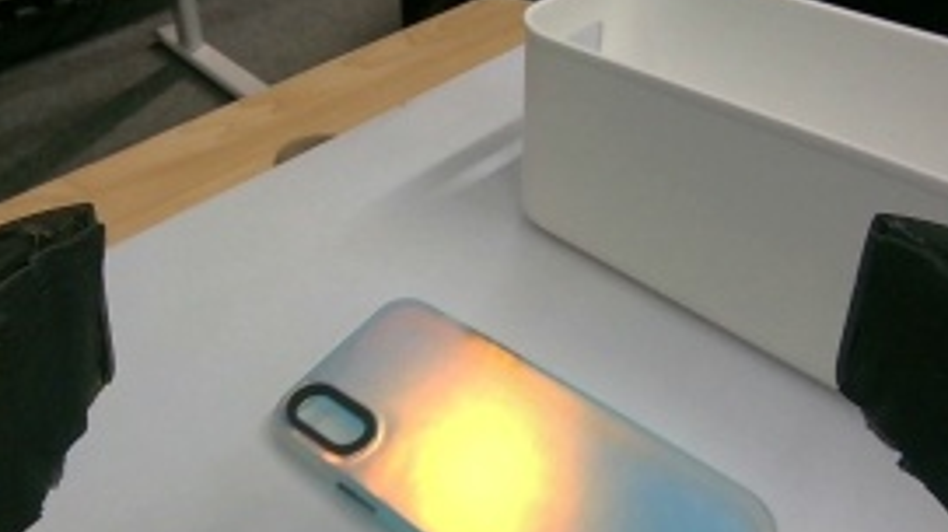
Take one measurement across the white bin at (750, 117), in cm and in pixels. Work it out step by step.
Real span ≈ 12.8 cm
Edge pixels: (780, 355), (874, 18)
Span in pixels = √((874 - 780)² + (355 - 18)²) = 350 px
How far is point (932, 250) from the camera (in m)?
0.079
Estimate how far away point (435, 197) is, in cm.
34.8
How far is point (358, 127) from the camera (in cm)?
39.7
